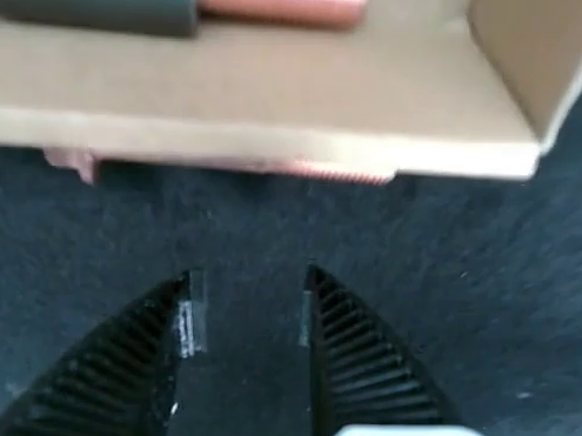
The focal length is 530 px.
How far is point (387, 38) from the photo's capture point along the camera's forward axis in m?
0.117

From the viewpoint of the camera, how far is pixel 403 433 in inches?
3.22

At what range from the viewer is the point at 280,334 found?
0.558 feet

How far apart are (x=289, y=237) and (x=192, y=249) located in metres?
0.029

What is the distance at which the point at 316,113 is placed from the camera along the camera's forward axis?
96mm

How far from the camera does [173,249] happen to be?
15.4 cm

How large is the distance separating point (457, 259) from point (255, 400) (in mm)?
87

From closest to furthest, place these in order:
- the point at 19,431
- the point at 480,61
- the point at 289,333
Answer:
the point at 19,431 → the point at 480,61 → the point at 289,333

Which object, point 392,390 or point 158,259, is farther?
point 158,259

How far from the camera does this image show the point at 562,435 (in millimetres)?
188

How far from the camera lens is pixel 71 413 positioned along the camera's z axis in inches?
3.40

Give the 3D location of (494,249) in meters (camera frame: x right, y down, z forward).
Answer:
(0.055, 0.009, 0.148)

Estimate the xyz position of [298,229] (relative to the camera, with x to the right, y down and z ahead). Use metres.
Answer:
(0.002, 0.003, 0.149)

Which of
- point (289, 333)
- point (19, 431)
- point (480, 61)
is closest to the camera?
point (19, 431)

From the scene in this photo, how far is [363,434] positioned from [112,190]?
0.318 ft

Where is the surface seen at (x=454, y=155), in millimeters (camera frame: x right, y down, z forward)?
(29, -11, 98)

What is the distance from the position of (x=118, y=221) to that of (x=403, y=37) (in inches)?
3.56

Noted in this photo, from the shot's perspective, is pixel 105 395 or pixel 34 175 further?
pixel 34 175

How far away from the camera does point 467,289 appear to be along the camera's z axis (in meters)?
0.155

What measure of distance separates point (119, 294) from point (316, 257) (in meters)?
0.063

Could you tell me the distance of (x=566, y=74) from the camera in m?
0.094

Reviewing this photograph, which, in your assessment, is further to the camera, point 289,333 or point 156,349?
point 289,333

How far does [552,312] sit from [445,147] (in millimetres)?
88
